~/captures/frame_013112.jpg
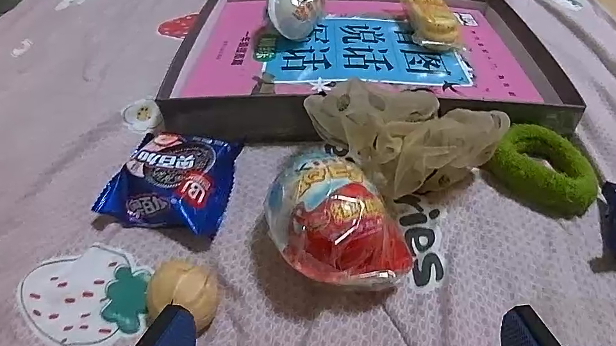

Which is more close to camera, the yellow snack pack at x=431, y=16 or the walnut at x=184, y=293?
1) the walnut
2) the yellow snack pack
1

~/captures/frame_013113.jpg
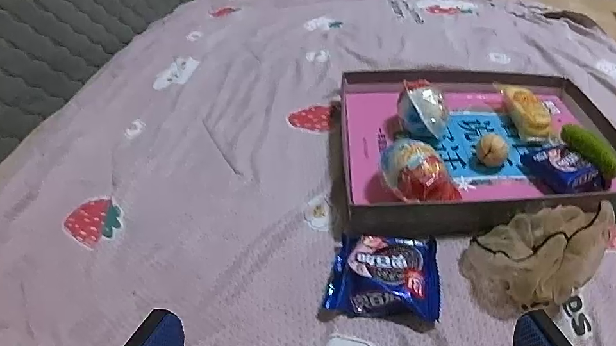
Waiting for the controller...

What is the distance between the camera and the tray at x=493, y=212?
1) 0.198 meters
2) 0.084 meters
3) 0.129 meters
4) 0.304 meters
4

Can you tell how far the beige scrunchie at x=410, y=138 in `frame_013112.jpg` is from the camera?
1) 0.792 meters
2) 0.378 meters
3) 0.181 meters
3

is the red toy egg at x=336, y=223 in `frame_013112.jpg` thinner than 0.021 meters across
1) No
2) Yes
1

